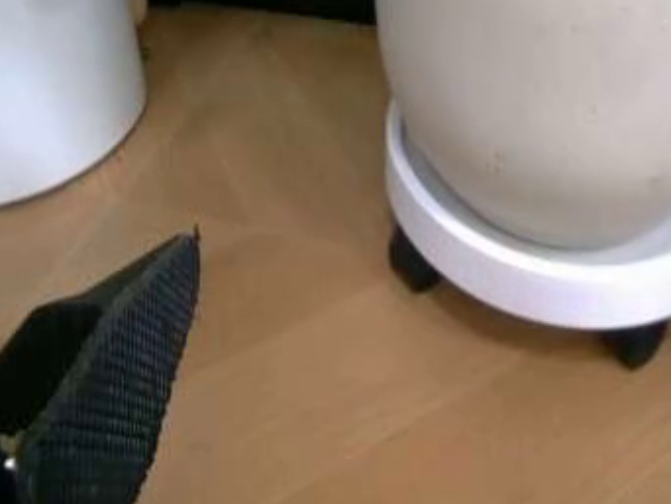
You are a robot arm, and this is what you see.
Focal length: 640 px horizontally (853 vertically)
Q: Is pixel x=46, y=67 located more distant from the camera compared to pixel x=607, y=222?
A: yes
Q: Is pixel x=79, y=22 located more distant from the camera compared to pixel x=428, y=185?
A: yes
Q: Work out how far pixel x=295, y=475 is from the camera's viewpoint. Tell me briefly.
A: It's 23.0 inches away.
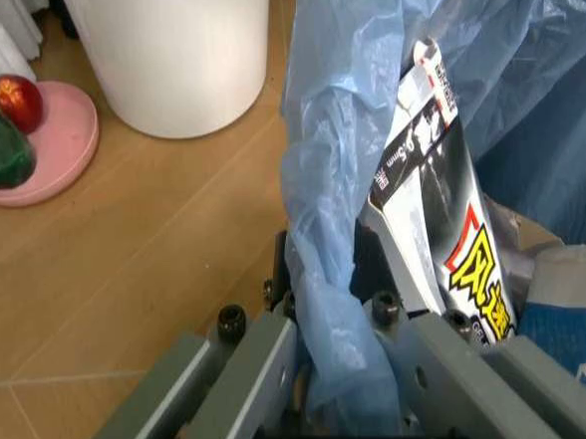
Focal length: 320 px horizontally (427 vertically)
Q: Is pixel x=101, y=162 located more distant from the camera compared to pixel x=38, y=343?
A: yes
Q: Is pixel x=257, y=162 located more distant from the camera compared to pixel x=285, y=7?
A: no
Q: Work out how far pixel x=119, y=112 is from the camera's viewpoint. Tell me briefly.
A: It's 24.6 inches away.
